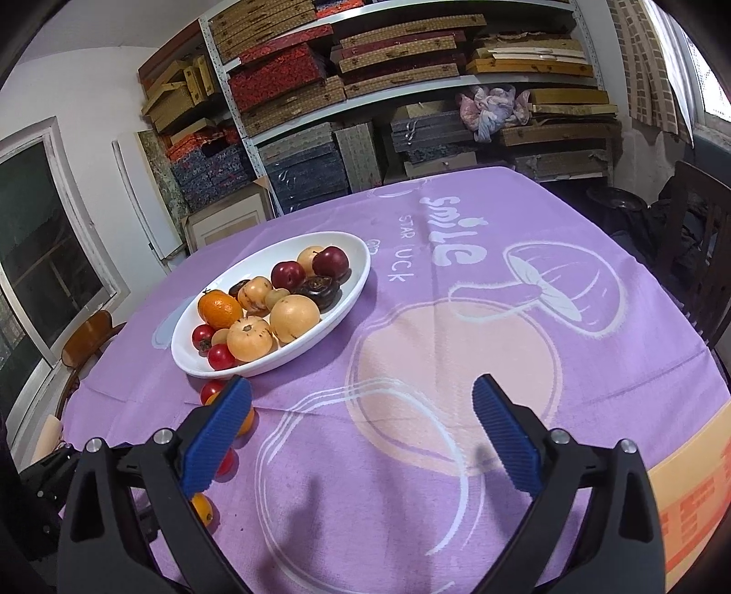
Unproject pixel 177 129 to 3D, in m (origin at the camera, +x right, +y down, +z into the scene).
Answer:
(-1.188, -1.109, 1.279)

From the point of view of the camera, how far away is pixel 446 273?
0.284 m

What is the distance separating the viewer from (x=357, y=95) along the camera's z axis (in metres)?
1.009

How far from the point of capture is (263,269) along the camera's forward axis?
1.313 ft

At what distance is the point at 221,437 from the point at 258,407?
13.7cm

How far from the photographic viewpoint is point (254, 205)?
4.289 feet

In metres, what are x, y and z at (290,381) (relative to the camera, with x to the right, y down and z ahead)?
(-0.059, 0.068, 0.225)

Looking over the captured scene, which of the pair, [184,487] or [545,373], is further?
[545,373]

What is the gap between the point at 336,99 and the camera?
1025mm

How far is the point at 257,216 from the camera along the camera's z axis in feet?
4.373

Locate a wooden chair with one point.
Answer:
[87, 338]

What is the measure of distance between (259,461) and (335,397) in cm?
7.6

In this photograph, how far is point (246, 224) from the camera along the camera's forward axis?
1.358 m

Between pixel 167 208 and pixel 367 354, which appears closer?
pixel 367 354

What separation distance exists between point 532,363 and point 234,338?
243 millimetres

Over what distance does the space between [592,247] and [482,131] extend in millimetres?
995

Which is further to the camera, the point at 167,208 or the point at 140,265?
the point at 167,208

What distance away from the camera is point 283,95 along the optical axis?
3.316 feet

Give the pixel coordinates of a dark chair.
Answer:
(699, 256)

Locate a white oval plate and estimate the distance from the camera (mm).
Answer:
(247, 269), 399 mm
